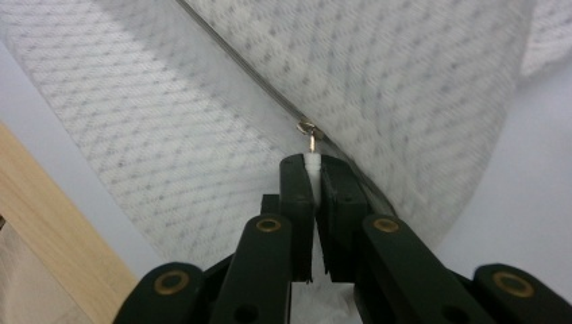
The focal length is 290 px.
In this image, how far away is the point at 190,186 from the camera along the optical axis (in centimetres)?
11.3

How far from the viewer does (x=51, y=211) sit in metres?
0.15

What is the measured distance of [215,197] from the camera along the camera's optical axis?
0.368ft

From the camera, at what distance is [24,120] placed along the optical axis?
0.14 metres

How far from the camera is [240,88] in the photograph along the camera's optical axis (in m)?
0.11

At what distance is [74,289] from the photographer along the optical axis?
151mm

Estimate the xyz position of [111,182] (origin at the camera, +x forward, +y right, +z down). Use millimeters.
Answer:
(125, -74, 9)

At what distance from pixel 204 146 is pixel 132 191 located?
3.3 centimetres

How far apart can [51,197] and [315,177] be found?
148 mm

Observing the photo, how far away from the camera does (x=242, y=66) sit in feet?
0.36

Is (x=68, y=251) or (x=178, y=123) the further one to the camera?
(x=68, y=251)

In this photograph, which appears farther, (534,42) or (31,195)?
(31,195)

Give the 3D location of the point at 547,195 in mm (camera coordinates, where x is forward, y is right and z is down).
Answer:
(126, 113, 15)

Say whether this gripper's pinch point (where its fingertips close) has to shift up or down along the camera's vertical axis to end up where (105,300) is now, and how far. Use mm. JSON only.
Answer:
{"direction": "down", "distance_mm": 64}

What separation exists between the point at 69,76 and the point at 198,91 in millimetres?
73

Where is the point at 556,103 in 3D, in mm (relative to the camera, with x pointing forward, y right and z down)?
(127, 118, -26)

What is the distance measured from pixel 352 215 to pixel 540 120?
117 mm

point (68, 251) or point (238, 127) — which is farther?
point (68, 251)

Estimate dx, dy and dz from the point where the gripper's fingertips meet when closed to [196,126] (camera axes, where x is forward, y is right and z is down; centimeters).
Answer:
(0.5, -4.5, -2.1)

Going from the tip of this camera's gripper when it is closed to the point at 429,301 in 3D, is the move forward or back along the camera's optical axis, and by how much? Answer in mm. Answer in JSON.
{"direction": "back", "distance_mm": 70}

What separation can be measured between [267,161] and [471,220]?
94mm

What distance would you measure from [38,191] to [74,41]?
0.08m

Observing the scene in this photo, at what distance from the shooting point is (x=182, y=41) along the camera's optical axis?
0.388 feet

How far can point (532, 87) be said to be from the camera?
0.420 ft

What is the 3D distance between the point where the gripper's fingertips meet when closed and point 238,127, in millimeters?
34
